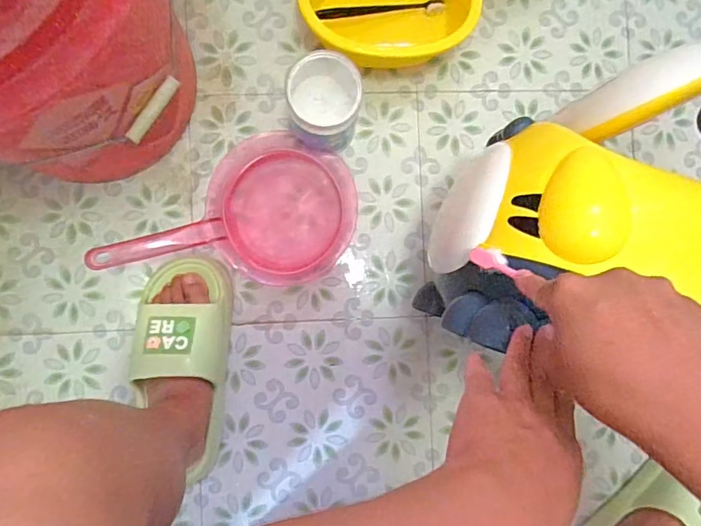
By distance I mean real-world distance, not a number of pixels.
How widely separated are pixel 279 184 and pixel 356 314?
0.20 meters

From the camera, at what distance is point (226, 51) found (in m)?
0.65

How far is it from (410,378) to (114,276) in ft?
1.31

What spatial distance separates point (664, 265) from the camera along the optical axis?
352mm

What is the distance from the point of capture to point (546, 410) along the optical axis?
28.3 cm

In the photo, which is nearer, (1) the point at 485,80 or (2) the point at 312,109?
(2) the point at 312,109

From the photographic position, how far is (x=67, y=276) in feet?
2.01

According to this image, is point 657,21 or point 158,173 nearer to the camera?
point 158,173

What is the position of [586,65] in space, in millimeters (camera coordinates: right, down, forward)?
(329, -274, 680)

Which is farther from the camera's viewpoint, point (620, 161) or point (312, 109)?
point (312, 109)

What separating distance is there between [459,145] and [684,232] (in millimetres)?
348

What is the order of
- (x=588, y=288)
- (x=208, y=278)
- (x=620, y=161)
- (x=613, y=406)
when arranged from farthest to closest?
(x=208, y=278), (x=620, y=161), (x=588, y=288), (x=613, y=406)

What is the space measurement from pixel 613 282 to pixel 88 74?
380 mm

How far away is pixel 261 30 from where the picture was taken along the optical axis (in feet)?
2.14

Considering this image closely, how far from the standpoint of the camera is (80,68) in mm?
350

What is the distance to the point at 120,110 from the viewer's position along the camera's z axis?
0.46 meters

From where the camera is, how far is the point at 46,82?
1.111 feet

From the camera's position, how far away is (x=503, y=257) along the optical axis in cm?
37.5

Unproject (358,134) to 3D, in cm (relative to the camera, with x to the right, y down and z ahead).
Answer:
(1.1, -17.1, 65.2)

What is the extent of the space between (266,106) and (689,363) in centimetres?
56.1

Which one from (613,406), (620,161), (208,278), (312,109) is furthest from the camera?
(208,278)

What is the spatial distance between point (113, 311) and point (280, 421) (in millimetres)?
254

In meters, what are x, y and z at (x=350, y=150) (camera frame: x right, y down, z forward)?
(-0.001, -0.151, 0.653)
